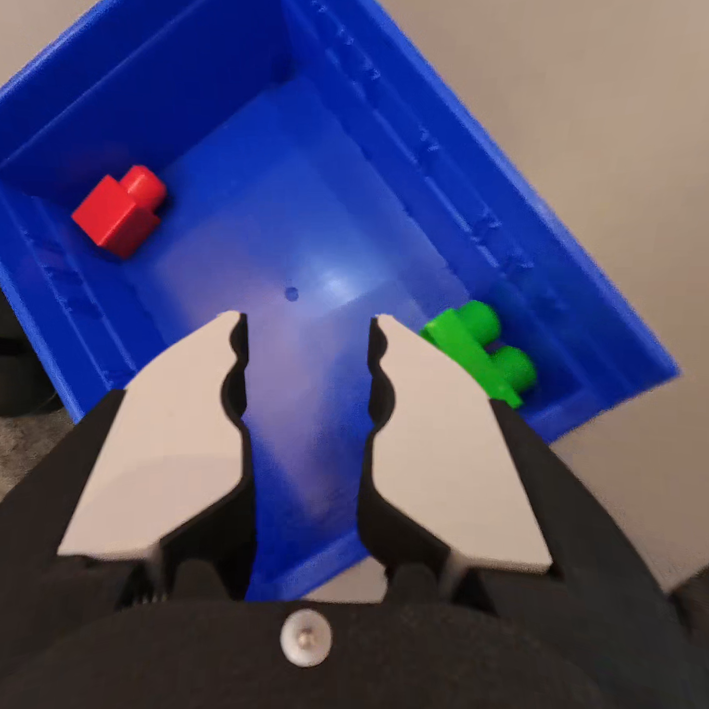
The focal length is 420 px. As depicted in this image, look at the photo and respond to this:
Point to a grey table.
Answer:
(568, 66)

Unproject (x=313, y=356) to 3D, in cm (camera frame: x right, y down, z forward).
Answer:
(-2.9, 0.1, 27.2)

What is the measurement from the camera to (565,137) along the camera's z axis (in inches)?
10.77

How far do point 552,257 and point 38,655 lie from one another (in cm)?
19.2

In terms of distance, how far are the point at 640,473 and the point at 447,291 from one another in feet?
0.49

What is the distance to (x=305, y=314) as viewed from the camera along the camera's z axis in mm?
274

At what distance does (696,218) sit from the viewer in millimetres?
266

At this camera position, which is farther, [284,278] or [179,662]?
[284,278]

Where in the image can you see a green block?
(481,350)

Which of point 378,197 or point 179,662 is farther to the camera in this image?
point 378,197

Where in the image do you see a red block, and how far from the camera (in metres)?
(119, 209), 0.253 metres

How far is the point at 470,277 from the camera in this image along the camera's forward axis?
252mm

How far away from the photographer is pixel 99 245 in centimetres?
27.3

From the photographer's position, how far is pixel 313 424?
27.0 centimetres

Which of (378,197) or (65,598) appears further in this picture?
(378,197)

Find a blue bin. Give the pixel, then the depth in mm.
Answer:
(146, 66), 220 mm

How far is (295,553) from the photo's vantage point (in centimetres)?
24.2

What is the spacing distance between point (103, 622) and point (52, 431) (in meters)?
1.33

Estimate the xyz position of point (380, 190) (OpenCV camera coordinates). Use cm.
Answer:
(1.5, -10.7, 27.5)

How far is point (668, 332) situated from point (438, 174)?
0.17 meters

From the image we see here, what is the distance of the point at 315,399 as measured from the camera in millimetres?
270
